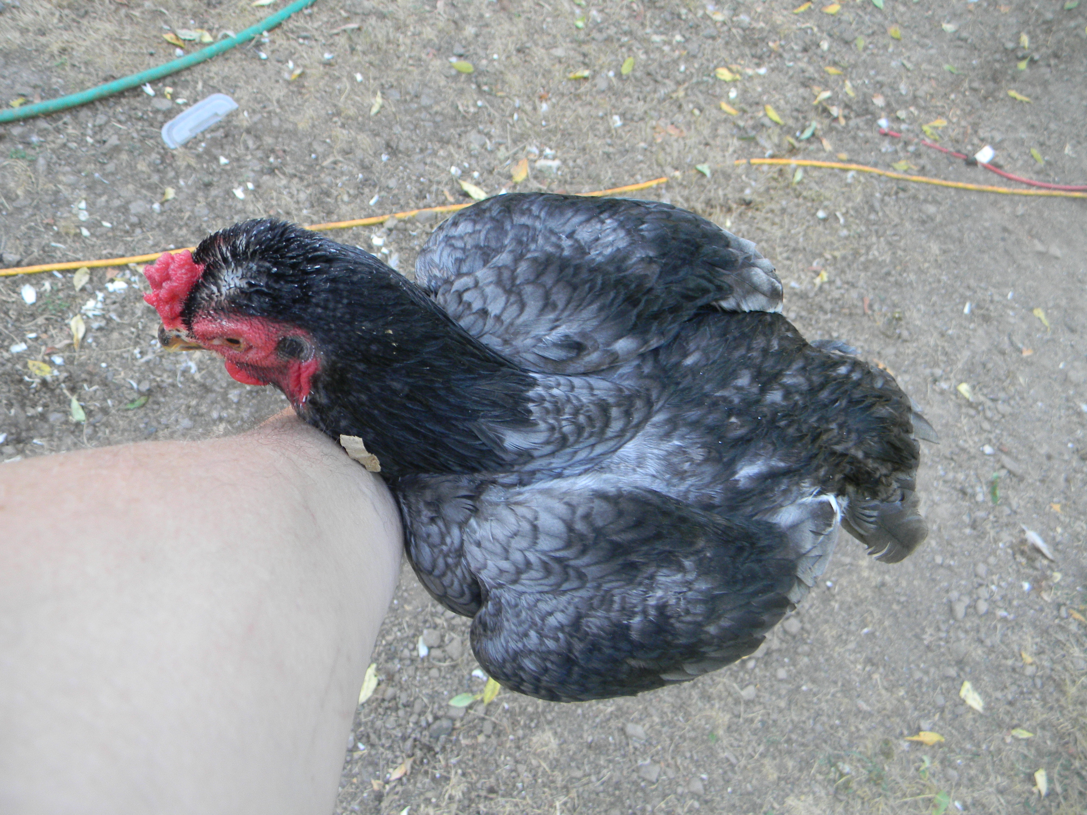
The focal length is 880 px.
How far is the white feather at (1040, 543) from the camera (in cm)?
126.7
